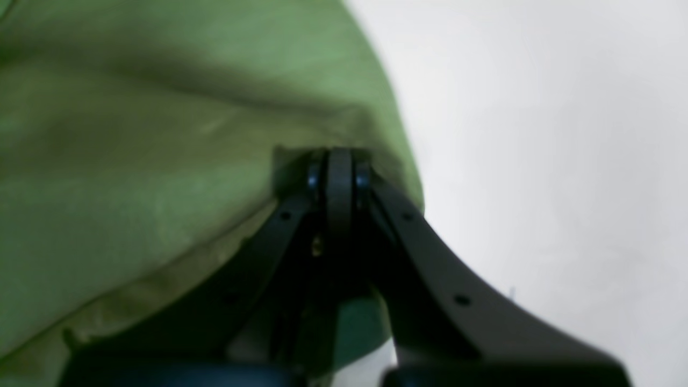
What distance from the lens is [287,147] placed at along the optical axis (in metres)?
0.113

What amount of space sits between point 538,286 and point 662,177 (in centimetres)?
8.2

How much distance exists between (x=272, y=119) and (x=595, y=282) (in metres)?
0.175

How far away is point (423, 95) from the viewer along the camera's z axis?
11.5 centimetres

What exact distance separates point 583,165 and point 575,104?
28 mm

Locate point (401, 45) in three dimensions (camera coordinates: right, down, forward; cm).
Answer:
(2.1, -5.6, 11.0)

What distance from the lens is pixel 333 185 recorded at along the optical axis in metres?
0.092

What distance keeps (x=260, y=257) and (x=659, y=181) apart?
0.629 feet

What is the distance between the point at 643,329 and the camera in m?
0.161

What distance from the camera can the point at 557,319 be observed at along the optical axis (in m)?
0.148

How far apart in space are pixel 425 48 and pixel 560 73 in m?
0.061

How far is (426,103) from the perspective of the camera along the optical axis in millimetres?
116

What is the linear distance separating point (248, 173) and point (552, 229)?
0.454 ft

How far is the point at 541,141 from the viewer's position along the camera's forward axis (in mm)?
128

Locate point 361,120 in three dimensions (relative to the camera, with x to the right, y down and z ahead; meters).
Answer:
(0.006, -0.028, 0.112)

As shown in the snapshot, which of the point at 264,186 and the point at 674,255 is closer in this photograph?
the point at 264,186

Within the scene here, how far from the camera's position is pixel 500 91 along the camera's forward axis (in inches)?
4.73

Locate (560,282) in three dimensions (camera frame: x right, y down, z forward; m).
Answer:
(0.106, 0.044, 0.144)

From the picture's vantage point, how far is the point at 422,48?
11.1 cm
